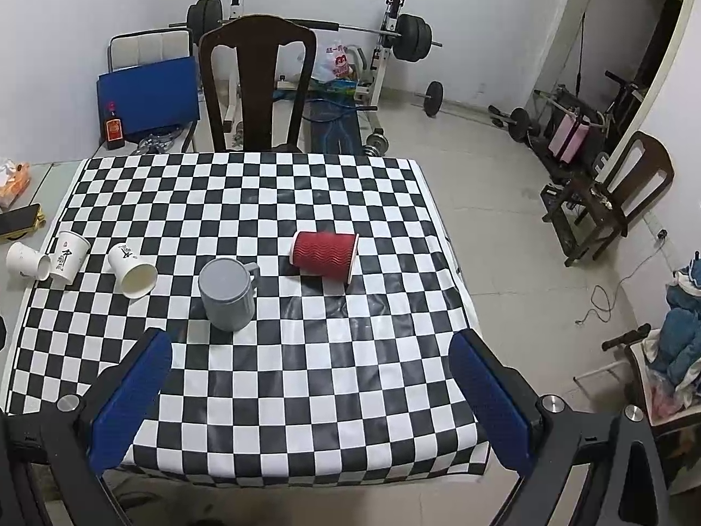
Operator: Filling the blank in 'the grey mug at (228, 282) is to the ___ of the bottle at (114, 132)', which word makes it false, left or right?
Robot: left
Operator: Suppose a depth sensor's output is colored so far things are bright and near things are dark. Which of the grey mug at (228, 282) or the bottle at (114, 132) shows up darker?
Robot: the grey mug
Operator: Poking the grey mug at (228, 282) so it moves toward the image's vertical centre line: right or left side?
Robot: left
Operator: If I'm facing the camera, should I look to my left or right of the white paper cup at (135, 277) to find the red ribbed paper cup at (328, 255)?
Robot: left
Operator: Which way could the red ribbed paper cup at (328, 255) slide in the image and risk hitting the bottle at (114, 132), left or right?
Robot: left
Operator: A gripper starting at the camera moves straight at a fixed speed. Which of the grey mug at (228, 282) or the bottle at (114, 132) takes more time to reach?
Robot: the bottle
